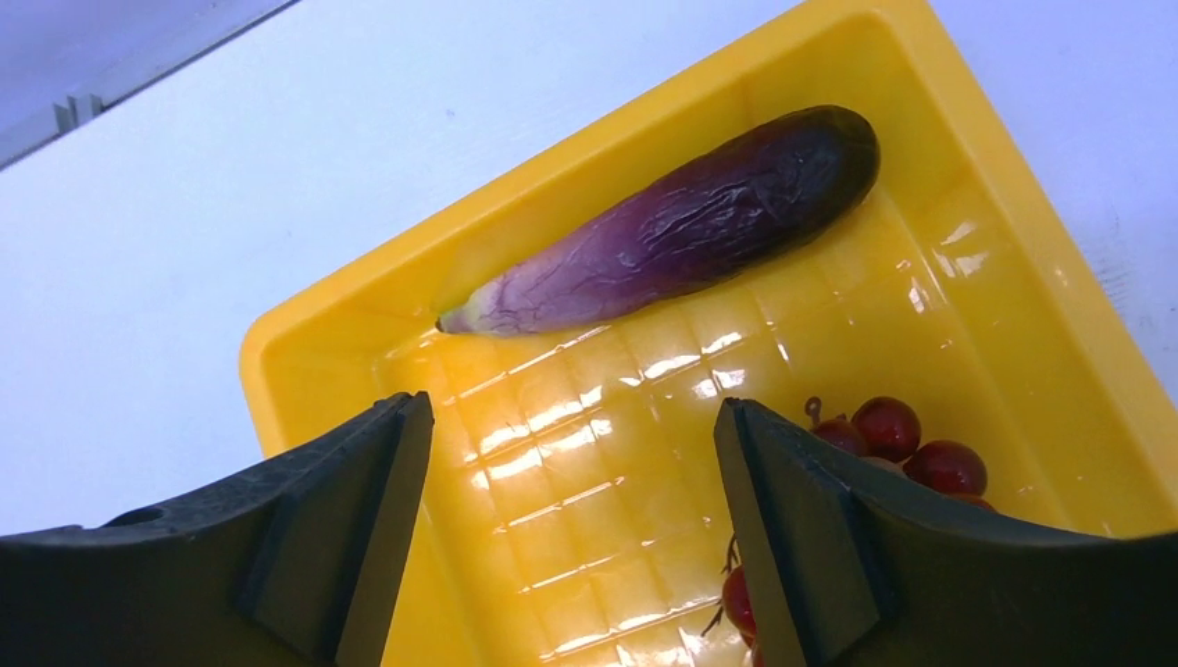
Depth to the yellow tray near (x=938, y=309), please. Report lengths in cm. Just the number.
20.6
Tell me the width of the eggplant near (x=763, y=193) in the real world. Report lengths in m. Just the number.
0.038
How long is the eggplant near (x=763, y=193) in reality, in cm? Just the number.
15.3
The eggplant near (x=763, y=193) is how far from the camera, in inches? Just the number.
7.3
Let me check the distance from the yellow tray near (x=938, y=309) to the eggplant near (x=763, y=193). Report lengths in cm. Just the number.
7.8
